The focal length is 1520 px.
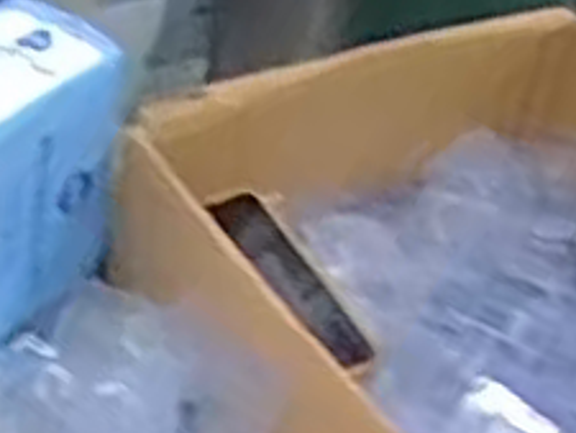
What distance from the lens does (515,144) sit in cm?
101.4

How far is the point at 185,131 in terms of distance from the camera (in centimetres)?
89.1

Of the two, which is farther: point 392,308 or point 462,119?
point 462,119

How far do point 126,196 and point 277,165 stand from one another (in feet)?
0.45

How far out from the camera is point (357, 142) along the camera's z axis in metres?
0.99

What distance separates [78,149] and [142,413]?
0.541 feet

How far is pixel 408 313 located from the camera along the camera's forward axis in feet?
2.96

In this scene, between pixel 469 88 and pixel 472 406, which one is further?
pixel 469 88

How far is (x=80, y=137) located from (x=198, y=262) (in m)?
0.10

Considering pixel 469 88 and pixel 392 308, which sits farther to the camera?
pixel 469 88

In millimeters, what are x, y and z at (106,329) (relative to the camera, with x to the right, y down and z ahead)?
(-95, 59, 795)

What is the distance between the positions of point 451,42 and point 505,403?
237 mm

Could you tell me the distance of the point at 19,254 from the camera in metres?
0.82

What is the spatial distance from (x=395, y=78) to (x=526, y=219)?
12.0 cm

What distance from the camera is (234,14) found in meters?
1.62

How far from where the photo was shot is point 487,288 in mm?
951

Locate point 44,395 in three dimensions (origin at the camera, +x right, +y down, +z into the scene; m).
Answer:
(-0.122, 0.090, 0.759)

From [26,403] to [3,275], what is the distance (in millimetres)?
84

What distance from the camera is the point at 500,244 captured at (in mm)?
966

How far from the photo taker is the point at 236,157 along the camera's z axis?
3.078ft

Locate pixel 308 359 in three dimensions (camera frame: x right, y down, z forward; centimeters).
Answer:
(0.9, 6.8, 72.8)
